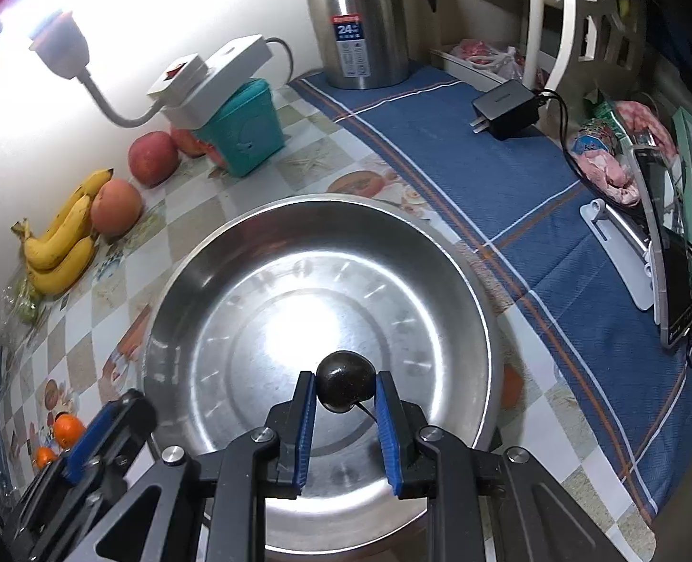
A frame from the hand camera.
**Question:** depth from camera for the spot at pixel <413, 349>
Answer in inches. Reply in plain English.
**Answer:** In camera coordinates, the spot at pixel <413, 349> has a depth of 6.8 in.

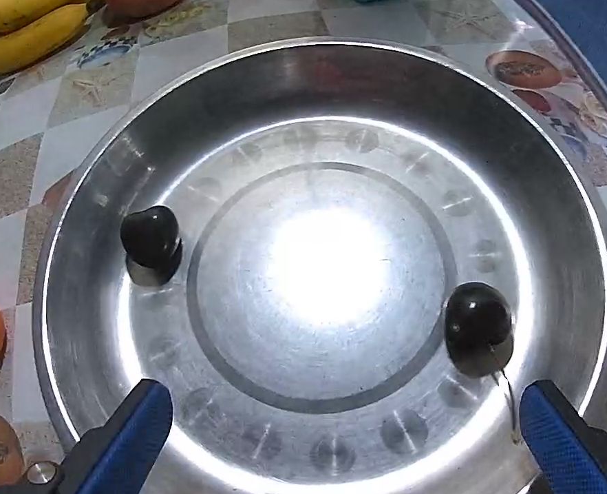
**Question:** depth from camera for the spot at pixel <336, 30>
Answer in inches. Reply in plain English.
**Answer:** In camera coordinates, the spot at pixel <336, 30> has a depth of 10.0 in.

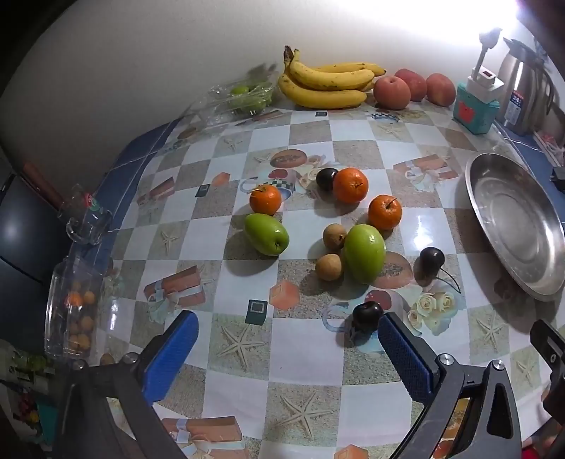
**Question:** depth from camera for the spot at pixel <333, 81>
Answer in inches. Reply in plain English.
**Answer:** In camera coordinates, the spot at pixel <333, 81> has a depth of 11.6 in.

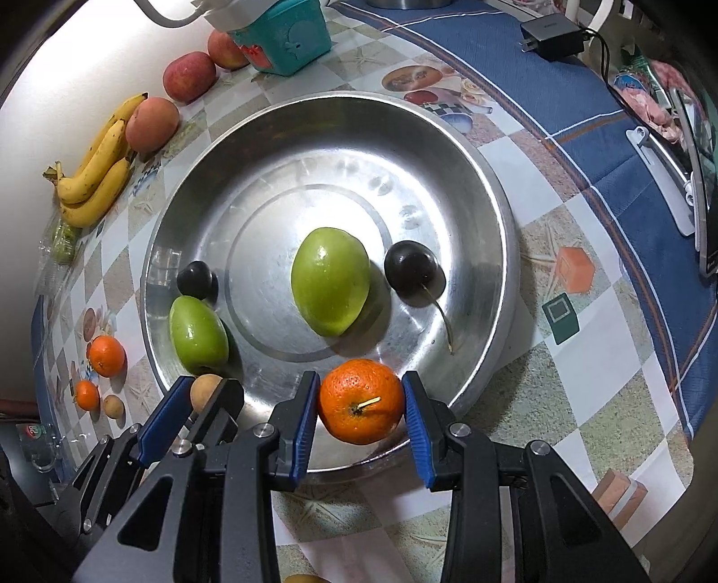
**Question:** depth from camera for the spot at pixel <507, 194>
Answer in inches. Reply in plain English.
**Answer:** In camera coordinates, the spot at pixel <507, 194> has a depth of 5.5 in.

